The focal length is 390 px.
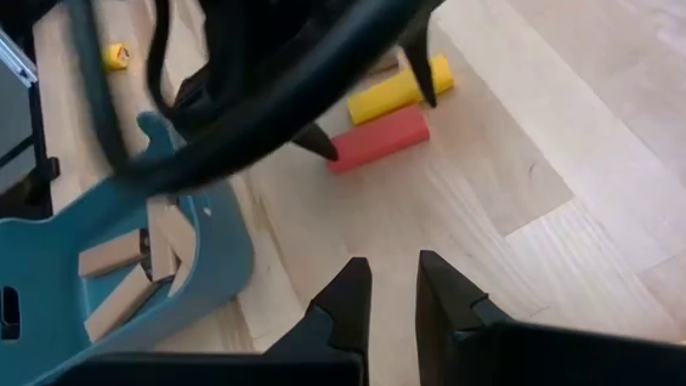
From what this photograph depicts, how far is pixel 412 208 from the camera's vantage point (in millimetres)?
269

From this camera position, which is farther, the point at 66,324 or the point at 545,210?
the point at 66,324

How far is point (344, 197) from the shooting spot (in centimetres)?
29.0

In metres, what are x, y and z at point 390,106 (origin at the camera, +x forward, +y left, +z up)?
(0.285, -0.034, 0.062)

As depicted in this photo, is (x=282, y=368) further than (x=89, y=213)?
No

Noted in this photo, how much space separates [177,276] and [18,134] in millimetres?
2370

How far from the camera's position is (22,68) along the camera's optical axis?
49.7 centimetres

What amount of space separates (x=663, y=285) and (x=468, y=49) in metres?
0.190

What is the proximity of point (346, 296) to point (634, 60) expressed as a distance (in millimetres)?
264

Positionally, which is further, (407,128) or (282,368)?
(407,128)

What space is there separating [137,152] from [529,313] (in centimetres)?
36.8

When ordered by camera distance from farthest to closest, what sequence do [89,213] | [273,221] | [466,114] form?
[89,213]
[273,221]
[466,114]

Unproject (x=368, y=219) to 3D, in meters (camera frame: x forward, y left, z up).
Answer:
(0.278, -0.018, -0.018)

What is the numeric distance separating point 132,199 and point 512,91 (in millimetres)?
316

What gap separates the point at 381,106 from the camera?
0.936 feet

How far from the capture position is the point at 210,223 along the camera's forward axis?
0.249 m

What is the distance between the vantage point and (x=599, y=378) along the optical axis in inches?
1.57

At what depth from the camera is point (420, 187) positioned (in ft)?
0.889

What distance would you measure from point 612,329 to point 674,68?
15.7 cm

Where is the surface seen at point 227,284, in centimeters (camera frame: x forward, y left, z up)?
(27.0, 8.1, -6.4)

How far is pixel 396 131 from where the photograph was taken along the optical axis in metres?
0.277

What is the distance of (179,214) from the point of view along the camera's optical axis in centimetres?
30.5

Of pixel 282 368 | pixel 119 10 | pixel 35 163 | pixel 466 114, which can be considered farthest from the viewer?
pixel 119 10
